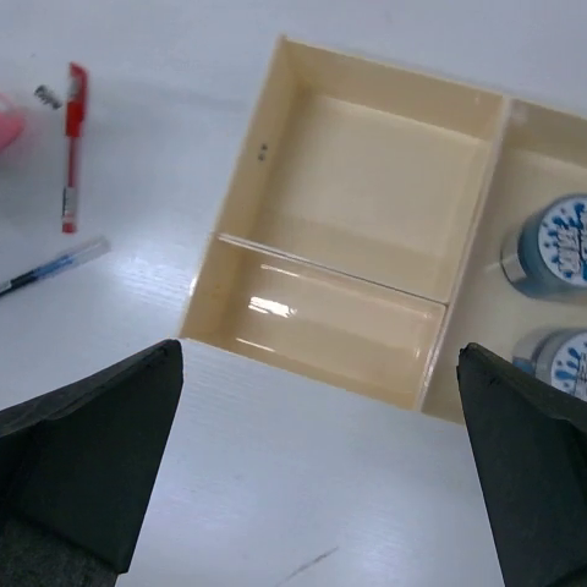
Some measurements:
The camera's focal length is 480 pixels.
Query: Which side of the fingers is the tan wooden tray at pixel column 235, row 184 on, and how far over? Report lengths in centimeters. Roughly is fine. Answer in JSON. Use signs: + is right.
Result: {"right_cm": -7}
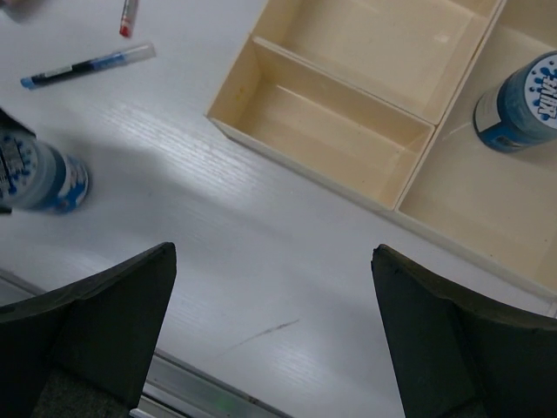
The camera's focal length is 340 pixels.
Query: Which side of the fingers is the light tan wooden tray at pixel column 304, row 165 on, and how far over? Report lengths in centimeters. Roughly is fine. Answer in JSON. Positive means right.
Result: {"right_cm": 2}
